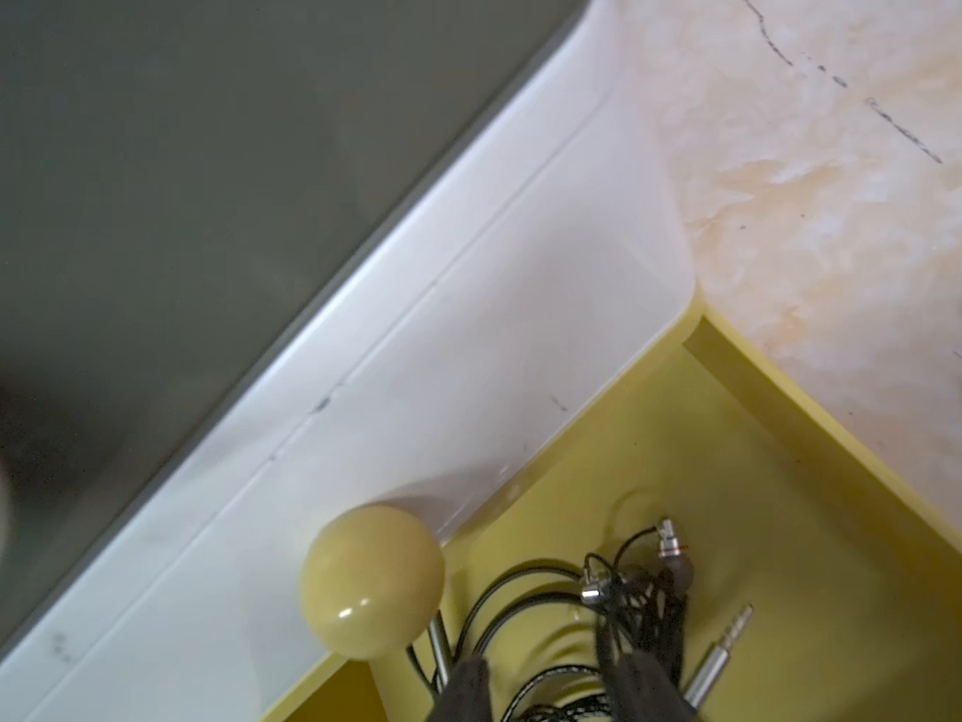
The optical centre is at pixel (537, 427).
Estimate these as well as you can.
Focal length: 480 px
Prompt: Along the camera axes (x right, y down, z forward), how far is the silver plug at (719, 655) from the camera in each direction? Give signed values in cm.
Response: (5.6, 7.3, 16.0)

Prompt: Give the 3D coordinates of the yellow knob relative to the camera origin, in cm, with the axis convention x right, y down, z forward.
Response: (-3.5, 3.0, 9.4)

